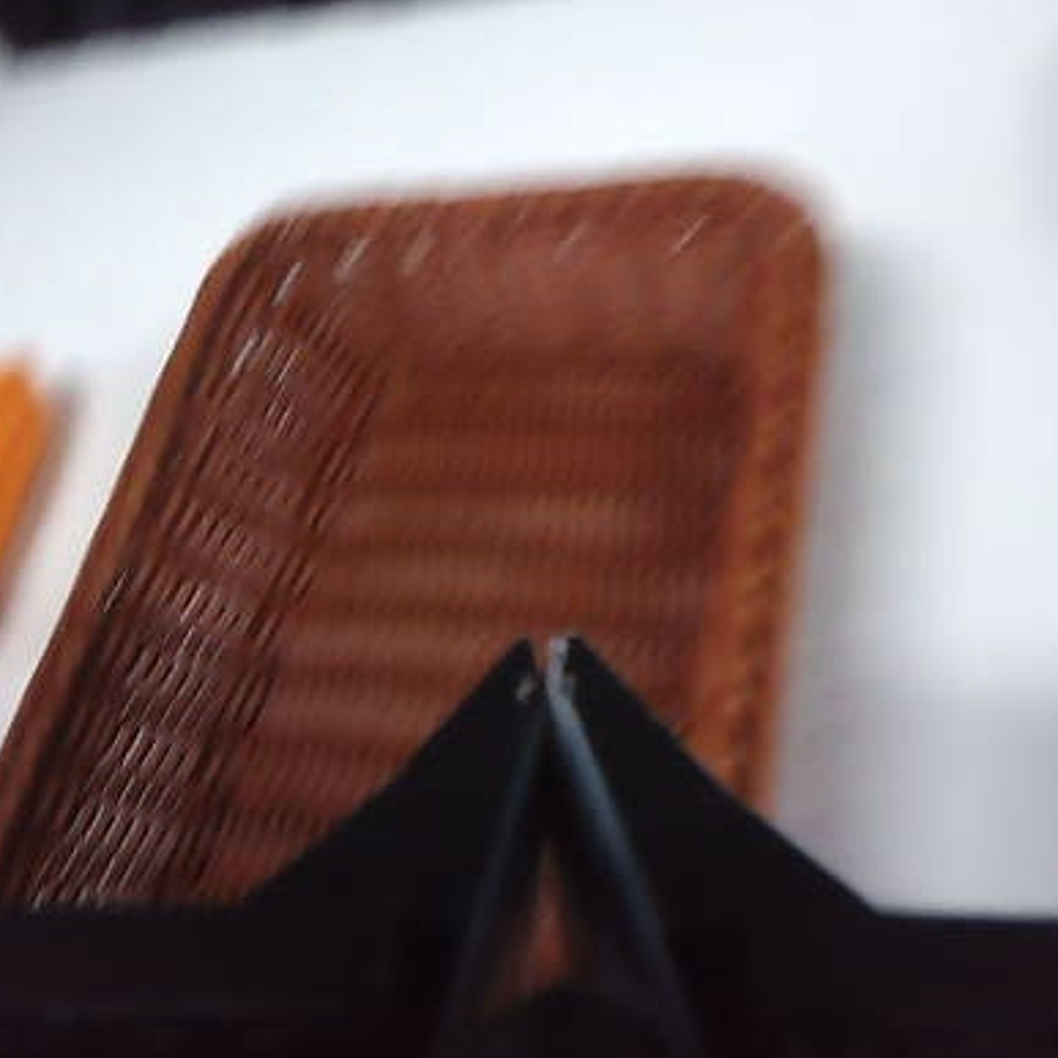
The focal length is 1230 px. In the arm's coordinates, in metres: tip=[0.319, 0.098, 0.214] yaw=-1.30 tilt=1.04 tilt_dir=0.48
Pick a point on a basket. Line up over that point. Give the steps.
Basket: pixel (477, 493)
Going straight down, the gripper lands at: (812, 1029)
Error right in the picture: about -0.083 m
Error up in the picture: about 0.153 m
Picture right, in the arm's axes = (cos(yaw), sin(yaw)) = (cos(-1.30), sin(-1.30)) = (0.267, -0.964)
Picture up, in the arm's axes = (-sin(yaw), cos(yaw)) = (0.964, 0.267)
Move = error right * picture right + error up * picture up = -0.083 * (0.267, -0.964) + 0.153 * (0.964, 0.267) = (0.125, 0.121) m
Goal = tip + move = (0.319, 0.098) + (0.125, 0.121) = (0.444, 0.219) m
Distance to move = sqrt(0.125^2 + 0.121^2) = 0.174 m
Lined up before the move (within 0.02 m)? 0.174 >= 0.02, so no
